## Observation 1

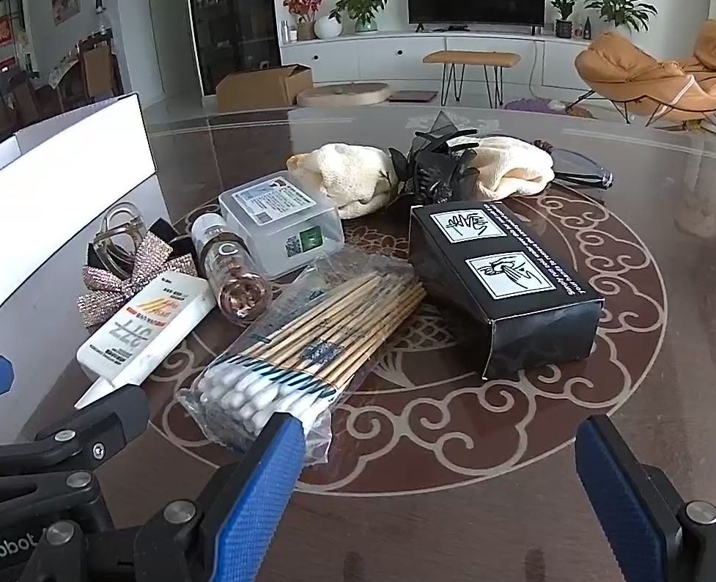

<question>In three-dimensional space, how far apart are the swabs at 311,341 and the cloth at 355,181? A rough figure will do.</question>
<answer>Approximately 140 millimeters.</answer>
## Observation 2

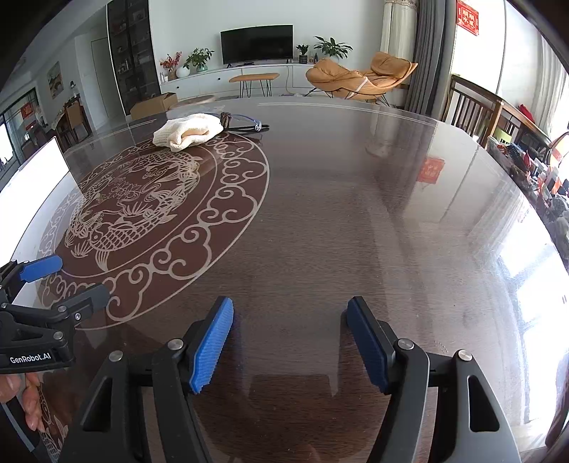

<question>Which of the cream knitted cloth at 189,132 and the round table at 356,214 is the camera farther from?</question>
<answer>The cream knitted cloth.</answer>
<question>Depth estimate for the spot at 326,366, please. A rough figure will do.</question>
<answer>Approximately 104 millimeters.</answer>
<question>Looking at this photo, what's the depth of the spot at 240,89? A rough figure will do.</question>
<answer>Approximately 2109 millimeters.</answer>
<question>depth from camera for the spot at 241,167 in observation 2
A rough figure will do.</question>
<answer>Approximately 220 millimeters.</answer>
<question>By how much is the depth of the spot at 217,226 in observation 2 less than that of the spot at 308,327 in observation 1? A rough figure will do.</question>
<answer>40 millimeters.</answer>
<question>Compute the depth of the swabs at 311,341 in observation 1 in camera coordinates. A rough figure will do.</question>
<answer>Approximately 196 millimeters.</answer>
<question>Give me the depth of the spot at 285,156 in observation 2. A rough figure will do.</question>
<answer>Approximately 233 millimeters.</answer>
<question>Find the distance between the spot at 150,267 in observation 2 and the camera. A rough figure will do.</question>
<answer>Approximately 142 millimeters.</answer>
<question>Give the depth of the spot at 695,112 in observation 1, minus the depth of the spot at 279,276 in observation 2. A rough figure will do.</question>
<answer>1185 millimeters.</answer>
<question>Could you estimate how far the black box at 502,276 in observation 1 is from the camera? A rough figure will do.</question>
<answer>Approximately 185 millimeters.</answer>
